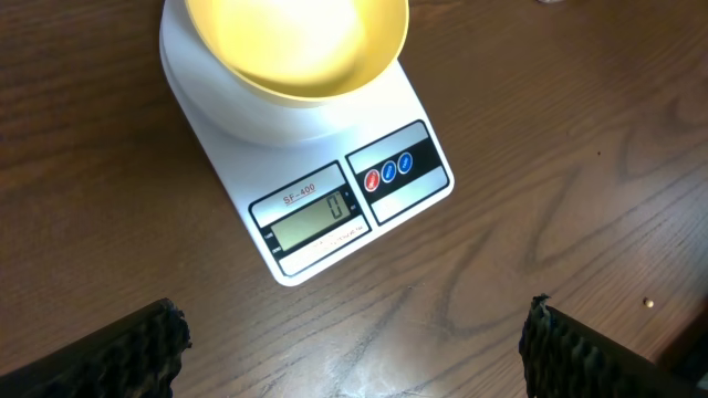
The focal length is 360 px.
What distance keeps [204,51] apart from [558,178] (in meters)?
0.302

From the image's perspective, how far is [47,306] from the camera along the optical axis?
209 millimetres

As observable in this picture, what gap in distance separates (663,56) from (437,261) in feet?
1.137

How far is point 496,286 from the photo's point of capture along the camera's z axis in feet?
0.959

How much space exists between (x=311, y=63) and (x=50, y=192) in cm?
17.8

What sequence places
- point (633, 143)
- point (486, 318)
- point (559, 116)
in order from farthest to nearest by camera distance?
point (633, 143) > point (559, 116) > point (486, 318)

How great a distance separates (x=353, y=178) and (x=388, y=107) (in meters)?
0.059

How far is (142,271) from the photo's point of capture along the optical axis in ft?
0.736

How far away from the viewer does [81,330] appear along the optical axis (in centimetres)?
21.2

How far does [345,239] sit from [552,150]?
0.700 ft

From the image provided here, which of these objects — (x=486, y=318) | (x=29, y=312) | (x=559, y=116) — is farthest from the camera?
(x=559, y=116)

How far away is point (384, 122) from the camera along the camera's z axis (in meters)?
0.257

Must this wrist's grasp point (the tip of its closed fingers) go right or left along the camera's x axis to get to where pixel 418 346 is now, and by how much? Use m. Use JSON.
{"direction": "right", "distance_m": 0.047}

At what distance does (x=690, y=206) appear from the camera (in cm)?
36.5

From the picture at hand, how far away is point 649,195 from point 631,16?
190 millimetres

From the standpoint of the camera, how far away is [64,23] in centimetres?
22.9

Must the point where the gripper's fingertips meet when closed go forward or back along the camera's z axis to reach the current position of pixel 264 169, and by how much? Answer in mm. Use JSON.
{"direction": "forward", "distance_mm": 134}

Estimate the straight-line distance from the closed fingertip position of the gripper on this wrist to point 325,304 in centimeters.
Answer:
16.5

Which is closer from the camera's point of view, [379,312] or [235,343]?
[235,343]

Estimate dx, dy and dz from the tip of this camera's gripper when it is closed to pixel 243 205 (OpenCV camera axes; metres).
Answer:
(-0.070, -0.030, 0.130)

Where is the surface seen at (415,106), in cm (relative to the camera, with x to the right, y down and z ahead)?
(4.3, -6.9, 26.6)

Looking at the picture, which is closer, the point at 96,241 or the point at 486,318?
the point at 96,241

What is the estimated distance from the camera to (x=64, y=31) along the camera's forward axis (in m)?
0.228

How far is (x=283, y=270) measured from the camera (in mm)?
232

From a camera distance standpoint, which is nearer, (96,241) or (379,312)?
(96,241)

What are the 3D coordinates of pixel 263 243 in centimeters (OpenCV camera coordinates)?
(-5.9, 2.8, 22.8)

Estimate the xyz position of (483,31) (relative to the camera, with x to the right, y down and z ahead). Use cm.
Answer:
(11.3, -15.0, 31.9)
